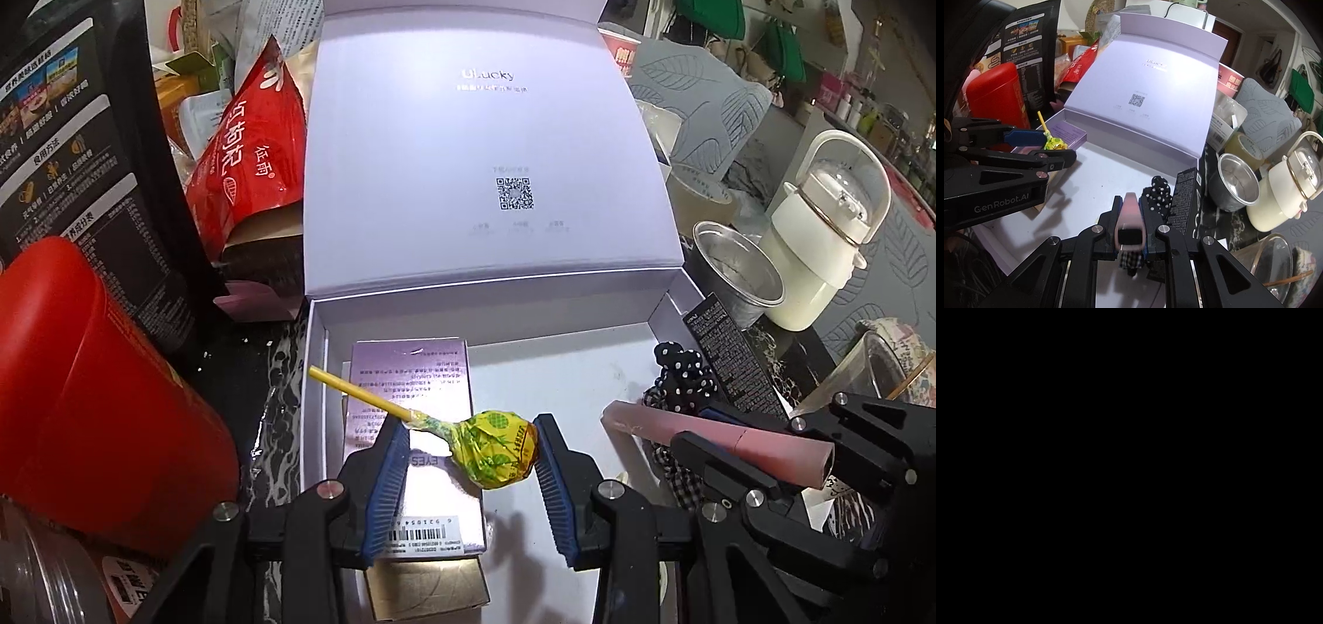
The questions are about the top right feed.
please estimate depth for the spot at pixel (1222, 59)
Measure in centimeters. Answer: Roughly 225.0cm from the viewpoint.
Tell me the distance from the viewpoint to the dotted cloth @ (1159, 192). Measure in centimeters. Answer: Depth: 13.9cm.
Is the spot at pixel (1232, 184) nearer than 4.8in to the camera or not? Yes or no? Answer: no
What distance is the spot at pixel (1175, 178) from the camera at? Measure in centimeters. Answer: Close to 21.9cm.
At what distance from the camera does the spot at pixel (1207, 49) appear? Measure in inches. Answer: Approximately 7.6in.
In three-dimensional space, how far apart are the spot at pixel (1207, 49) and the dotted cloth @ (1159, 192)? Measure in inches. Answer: That's roughly 11.3in.
